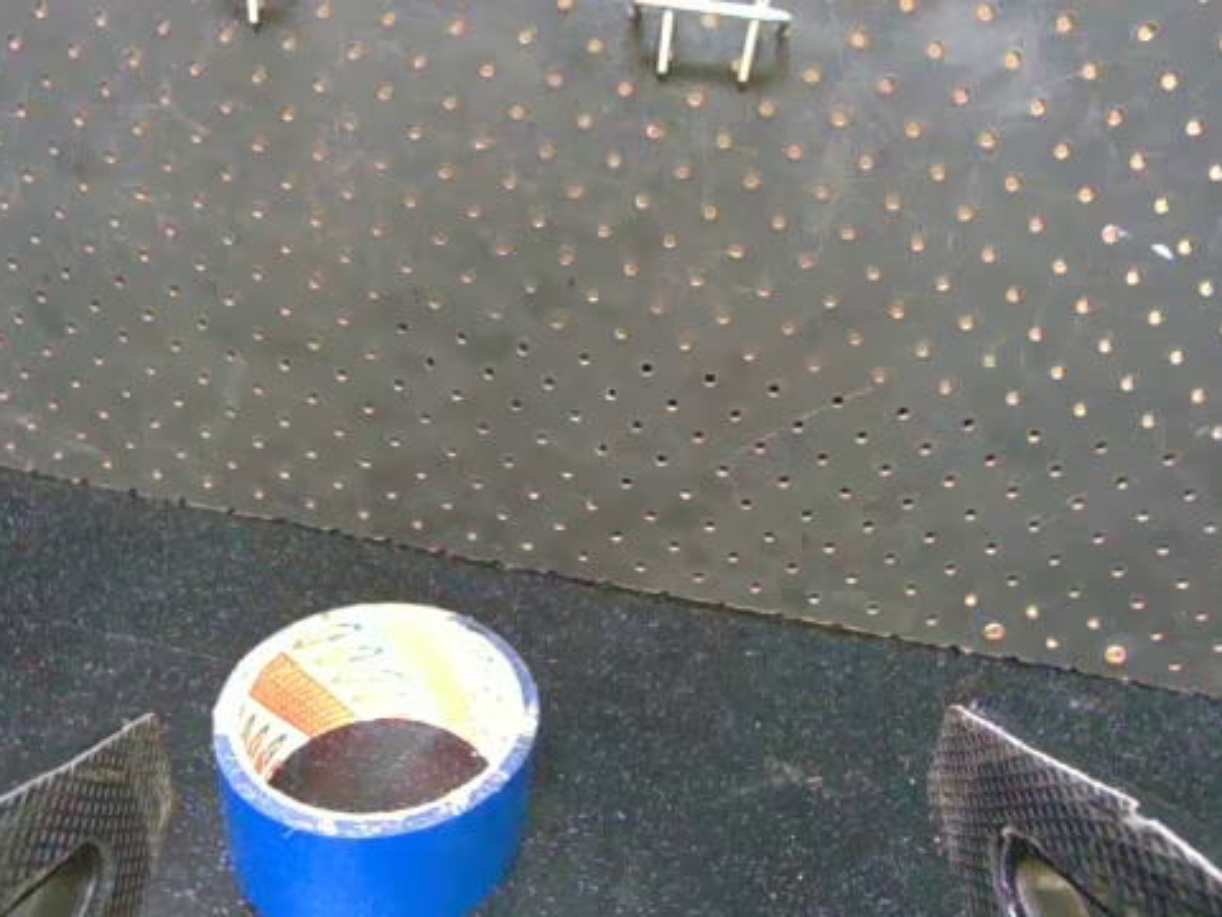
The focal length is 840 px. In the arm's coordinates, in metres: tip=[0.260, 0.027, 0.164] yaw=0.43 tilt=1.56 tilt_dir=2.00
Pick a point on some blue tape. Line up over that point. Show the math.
Blue tape: at (413, 864)
Where the gripper would land: below the picture
Offset right in the picture ≈ -0.023 m
Offset up in the picture ≈ 0.060 m
Picture right, in the arm's axes = (cos(yaw), sin(yaw)) = (cos(0.43), sin(0.43)) = (0.909, 0.417)
Picture up, in the arm's axes = (-sin(yaw), cos(yaw)) = (-0.417, 0.909)
Move = offset right * picture right + offset up * picture up = -0.023 * (0.909, 0.417) + 0.060 * (-0.417, 0.909) = (-0.046, 0.045) m
New position = tip + move = (0.260, 0.027) + (-0.046, 0.045) = (0.214, 0.072) m
Distance to move = sqrt((-0.046)^2 + 0.045^2) = 0.064 m
Lined up already (within 0.02 m)? 0.064 >= 0.02, so no
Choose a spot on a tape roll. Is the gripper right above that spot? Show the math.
Tape roll: at (372, 663)
Where the gripper would land: below the picture
Offset right in the picture ≈ -0.048 m
Offset up in the picture ≈ 0.133 m
Picture right, in the arm's axes = (cos(yaw), sin(yaw)) = (cos(0.43), sin(0.43)) = (0.909, 0.417)
Picture up, in the arm's axes = (-sin(yaw), cos(yaw)) = (-0.417, 0.909)
Move = offset right * picture right + offset up * picture up = -0.048 * (0.909, 0.417) + 0.133 * (-0.417, 0.909) = (-0.099, 0.101) m
New position = tip + move = (0.260, 0.027) + (-0.099, 0.101) = (0.161, 0.128) m
Distance to move = sqrt((-0.099)^2 + 0.101^2) = 0.141 m
Lined up (within 0.02 m)? 0.141 >= 0.02, so no
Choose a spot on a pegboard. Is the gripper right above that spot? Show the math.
Pegboard: at (859, 342)
Where the gripper would land: below the picture
Offset right in the picture ≈ 0.117 m
Offset up in the picture ≈ 0.233 m
Picture right, in the arm's axes = (cos(yaw), sin(yaw)) = (cos(0.43), sin(0.43)) = (0.909, 0.417)
Picture up, in the arm's axes = (-sin(yaw), cos(yaw)) = (-0.417, 0.909)
Move = offset right * picture right + offset up * picture up = 0.117 * (0.909, 0.417) + 0.233 * (-0.417, 0.909) = (0.009, 0.261) m
New position = tip + move = (0.260, 0.027) + (0.009, 0.261) = (0.269, 0.288) m
Distance to move = sqrt(0.009^2 + 0.261^2) = 0.261 m
Lined up (within 0.02 m)? 0.261 >= 0.02, so no
